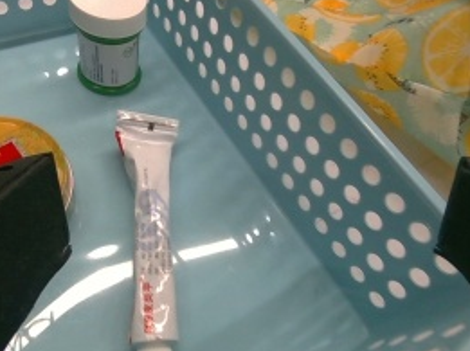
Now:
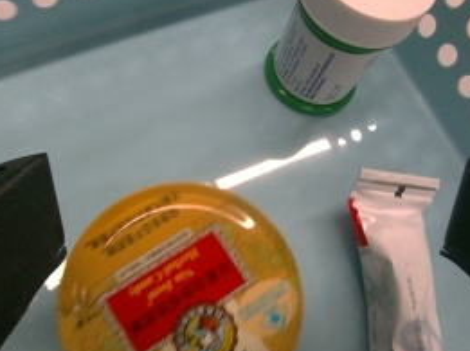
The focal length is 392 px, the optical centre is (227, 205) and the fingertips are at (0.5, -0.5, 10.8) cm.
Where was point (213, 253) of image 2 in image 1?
[10, 153]
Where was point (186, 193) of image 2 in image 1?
out of view
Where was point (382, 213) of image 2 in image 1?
[139, 139]
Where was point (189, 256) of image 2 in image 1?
out of view
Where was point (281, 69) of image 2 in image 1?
[82, 66]
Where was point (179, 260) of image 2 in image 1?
out of view
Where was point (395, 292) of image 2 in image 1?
[136, 177]
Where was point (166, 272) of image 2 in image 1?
out of view
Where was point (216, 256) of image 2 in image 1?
[12, 154]
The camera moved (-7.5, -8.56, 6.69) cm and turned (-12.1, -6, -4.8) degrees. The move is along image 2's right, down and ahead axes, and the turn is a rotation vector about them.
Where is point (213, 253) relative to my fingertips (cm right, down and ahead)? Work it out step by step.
In image 1: (10, 153)
Lens distortion: small
Corrected for the turn = (10, 153) rotated by (12.1, 6, 4.8) degrees = (59, 53)
Disparity in y = 53 - 253 = -200 px
Pixels from centre = 53 - 205 = -152 px
Depth = (focal length · move down - pixels from centre · move ahead) / disparity = (392 · (-8.56) - (-152) · 6.69) / (-200) = (-3355.52 - (-1016.88)) / (-200) = -2338.64 / (-200) = 11.7 cm
Right of the camera = (x - centre x) · depth / focal length = (213 - 227) · 11.7 / 392 = -0.4 cm
Down from the camera = (y - centre y) · depth / focal length = (253 - 205) · 11.7 / 392 = 1.4 cm
From the fingertips = (right, down, depth) - fingertips = (-0.4, 1.4, 11.7) - (0.5, -0.5, 10.8) = (-0.9, 1.9, 0.9) cm
Between the fingers? no
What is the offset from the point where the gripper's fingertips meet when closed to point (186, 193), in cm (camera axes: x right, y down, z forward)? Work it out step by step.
In image 1: out of view, so can't triangulate
Estimated depth ≈ 12.0 cm
Right of the camera = (x - centre x) · depth / focal length = (186 - 227) · 12.0 / 392 = -1.3 cm
Down from the camera = (y - centre y) · depth / focal length = (193 - 205) · 12.0 / 392 = -0.4 cm
From the fingertips = (right, down, depth) - fingertips = (-1.3, -0.4, 12.0) - (0.5, -0.5, 10.8) = (-1.8, 0.1, 1.2) cm
Between the fingers? maybe
